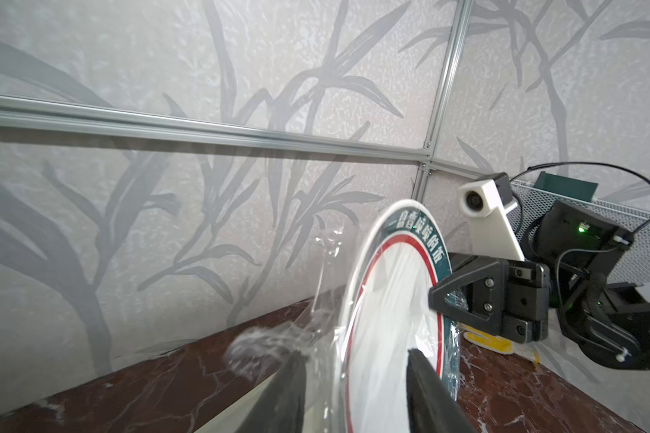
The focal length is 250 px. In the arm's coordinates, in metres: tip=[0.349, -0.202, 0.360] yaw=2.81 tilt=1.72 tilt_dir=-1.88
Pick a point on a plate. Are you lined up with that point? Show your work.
Plate: at (390, 323)
Where the gripper would land if lowered vertically: (346, 414)
Offset right in the image: about 0.028 m
Offset up in the image: about 0.063 m
Image right, in the arm's axes = (cos(yaw), sin(yaw)) = (cos(2.81), sin(2.81)) = (-0.946, 0.326)
Image up, in the arm's axes = (-sin(yaw), cos(yaw)) = (-0.326, -0.946)
Move = offset right * image right + offset up * image up = 0.028 * (-0.946, 0.326) + 0.063 * (-0.326, -0.946) = (-0.047, -0.050) m
New position = tip + move = (0.349, -0.202) + (-0.047, -0.050) = (0.302, -0.252) m
Distance to move = sqrt((-0.047)^2 + (-0.050)^2) = 0.069 m
Lined up (within 0.02 m)? 0.069 >= 0.02, so no
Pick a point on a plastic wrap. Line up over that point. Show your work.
Plastic wrap: at (368, 317)
Where the gripper would land if lowered vertically: (346, 414)
Offset right in the image: about 0.009 m
Offset up in the image: about 0.043 m
Image right, in the arm's axes = (cos(yaw), sin(yaw)) = (cos(2.81), sin(2.81)) = (-0.946, 0.326)
Image up, in the arm's axes = (-sin(yaw), cos(yaw)) = (-0.326, -0.946)
Move = offset right * image right + offset up * image up = 0.009 * (-0.946, 0.326) + 0.043 * (-0.326, -0.946) = (-0.023, -0.038) m
New position = tip + move = (0.349, -0.202) + (-0.023, -0.038) = (0.326, -0.240) m
Distance to move = sqrt((-0.023)^2 + (-0.038)^2) = 0.044 m
Lined up before moving (within 0.02 m)? 0.044 >= 0.02, so no
